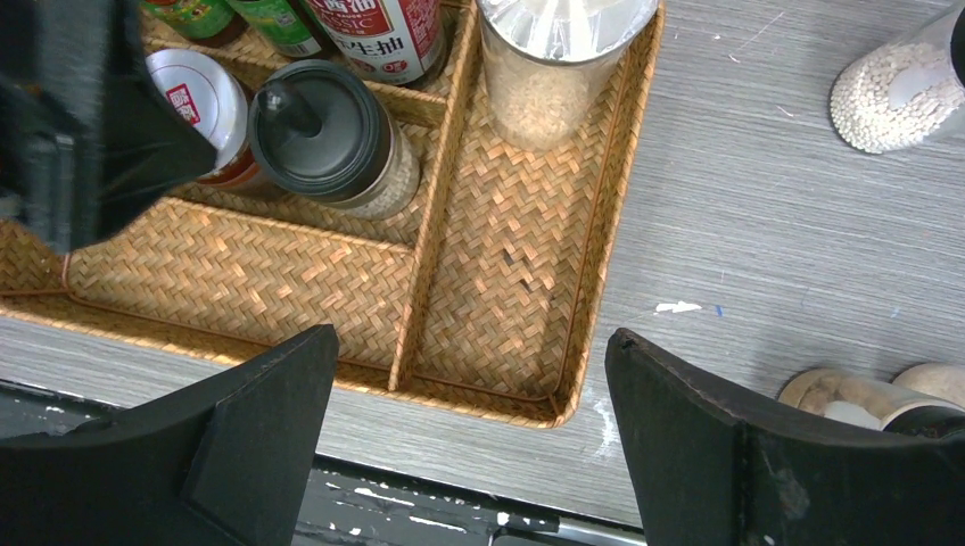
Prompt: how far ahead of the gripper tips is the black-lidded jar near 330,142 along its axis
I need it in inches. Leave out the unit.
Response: 4.1

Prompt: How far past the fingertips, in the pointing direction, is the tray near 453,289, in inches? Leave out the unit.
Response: 4.9

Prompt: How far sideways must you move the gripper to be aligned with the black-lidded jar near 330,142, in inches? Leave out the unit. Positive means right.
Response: -2.4

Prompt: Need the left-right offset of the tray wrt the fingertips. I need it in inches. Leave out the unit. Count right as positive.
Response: -0.5

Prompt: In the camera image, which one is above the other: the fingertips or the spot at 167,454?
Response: the fingertips

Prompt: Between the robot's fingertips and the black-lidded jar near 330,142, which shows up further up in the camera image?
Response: the black-lidded jar near 330,142

